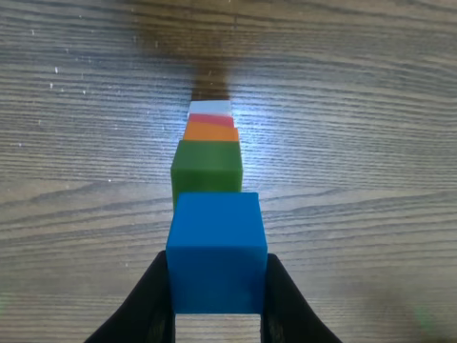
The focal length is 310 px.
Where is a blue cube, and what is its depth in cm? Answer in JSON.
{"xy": [217, 244], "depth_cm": 8.0}
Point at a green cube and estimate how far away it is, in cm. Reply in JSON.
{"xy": [202, 176], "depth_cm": 11.7}
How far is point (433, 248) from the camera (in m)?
0.261
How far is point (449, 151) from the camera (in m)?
0.221
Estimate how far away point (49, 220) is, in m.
0.243
